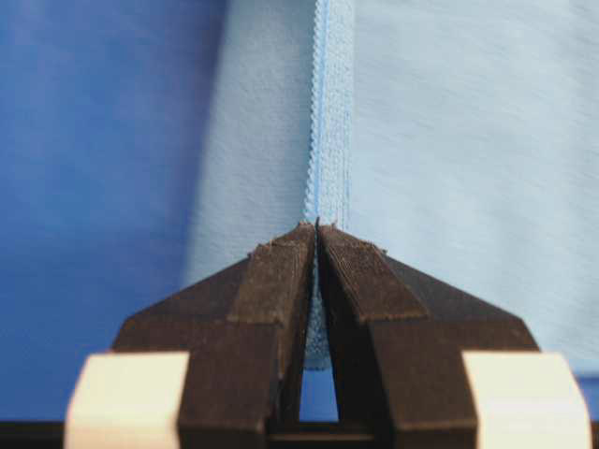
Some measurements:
1. depth from camera for the surface at x=265, y=86
(Unit: millimeters)
233 millimeters
2. The surface at x=163, y=108 and the surface at x=228, y=25: distance (millimeters)?
44 millimeters
3. Looking at this photo, what's the depth of the surface at x=135, y=82 (millimeters)?
233 millimeters
4. In three-dimensional space, how far apart are the surface at x=135, y=82 and the surface at x=542, y=298 (millimeters)?
173 millimeters
5. Report the point-to-point distance between the surface at x=429, y=47 and the surface at x=508, y=46. (Unit: millimeters)
32 millimeters
